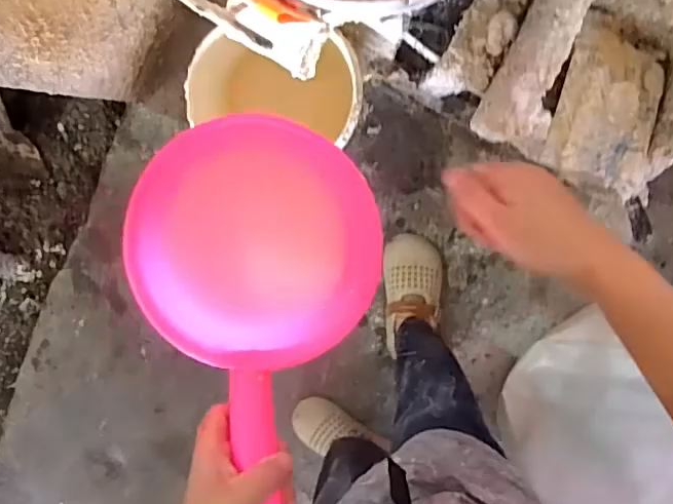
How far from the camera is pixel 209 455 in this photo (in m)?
0.418

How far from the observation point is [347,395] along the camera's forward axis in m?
1.271

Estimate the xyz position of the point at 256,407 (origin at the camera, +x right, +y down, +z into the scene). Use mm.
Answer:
(-59, 114, 449)

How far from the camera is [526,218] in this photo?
398mm

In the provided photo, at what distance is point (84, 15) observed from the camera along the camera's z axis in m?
0.823

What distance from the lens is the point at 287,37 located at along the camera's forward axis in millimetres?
789

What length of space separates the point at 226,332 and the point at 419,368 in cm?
56.9

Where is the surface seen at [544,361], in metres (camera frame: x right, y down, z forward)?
(0.388, 0.219, 1.155)

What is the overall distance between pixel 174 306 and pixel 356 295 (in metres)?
0.138

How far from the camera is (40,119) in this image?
49.06 inches

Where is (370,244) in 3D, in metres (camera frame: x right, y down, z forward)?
(0.024, -0.006, 0.464)

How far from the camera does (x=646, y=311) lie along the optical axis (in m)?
0.378

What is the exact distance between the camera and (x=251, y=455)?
423mm

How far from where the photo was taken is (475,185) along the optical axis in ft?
1.378
